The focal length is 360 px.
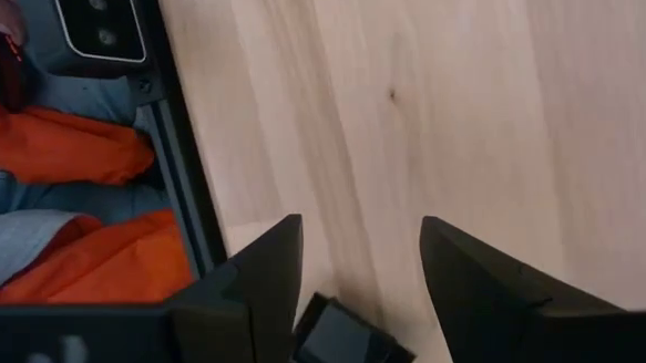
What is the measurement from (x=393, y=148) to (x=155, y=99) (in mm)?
146

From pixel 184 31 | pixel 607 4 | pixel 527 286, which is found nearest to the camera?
pixel 527 286

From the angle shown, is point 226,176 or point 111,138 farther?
point 111,138

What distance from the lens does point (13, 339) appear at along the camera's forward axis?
36mm

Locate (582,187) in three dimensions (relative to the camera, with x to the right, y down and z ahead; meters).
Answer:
(0.109, 0.003, 0.149)

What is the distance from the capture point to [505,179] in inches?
6.25

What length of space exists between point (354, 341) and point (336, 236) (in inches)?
2.17

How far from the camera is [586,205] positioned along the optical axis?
14.9cm

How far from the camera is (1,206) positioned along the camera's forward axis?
50.8cm

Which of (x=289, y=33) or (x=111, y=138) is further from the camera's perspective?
(x=111, y=138)

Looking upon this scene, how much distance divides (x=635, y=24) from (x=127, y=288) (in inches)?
22.95

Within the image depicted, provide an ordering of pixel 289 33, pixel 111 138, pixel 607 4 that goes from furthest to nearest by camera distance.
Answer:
pixel 111 138, pixel 289 33, pixel 607 4

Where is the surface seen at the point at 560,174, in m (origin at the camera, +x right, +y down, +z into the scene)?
(0.101, -0.003, 0.151)

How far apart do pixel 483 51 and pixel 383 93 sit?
4.7 cm

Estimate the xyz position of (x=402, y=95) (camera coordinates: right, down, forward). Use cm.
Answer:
(3.8, -4.1, 17.0)

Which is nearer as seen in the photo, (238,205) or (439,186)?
(439,186)

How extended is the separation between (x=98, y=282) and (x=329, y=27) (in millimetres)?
496

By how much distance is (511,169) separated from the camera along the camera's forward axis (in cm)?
15.7

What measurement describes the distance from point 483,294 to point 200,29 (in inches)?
7.90

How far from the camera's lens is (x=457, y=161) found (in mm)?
165

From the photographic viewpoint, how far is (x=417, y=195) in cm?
17.5

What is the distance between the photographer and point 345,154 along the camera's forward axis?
185mm

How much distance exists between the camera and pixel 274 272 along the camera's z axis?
0.236 feet
